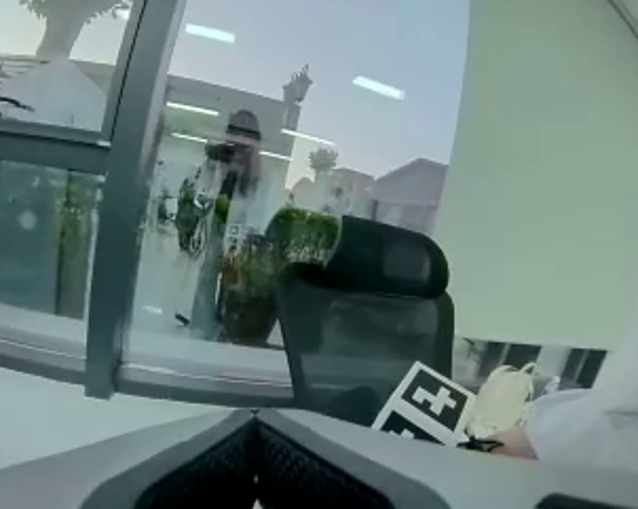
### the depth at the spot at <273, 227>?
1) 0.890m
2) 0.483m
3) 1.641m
1

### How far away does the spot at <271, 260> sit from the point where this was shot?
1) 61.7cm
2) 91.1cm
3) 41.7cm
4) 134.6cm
2

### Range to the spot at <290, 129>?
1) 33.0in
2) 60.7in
1

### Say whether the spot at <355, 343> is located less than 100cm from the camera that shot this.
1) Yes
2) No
1

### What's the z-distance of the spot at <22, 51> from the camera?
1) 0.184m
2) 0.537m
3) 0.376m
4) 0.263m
2

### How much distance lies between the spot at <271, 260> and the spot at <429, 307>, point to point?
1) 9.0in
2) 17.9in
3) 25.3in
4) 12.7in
2

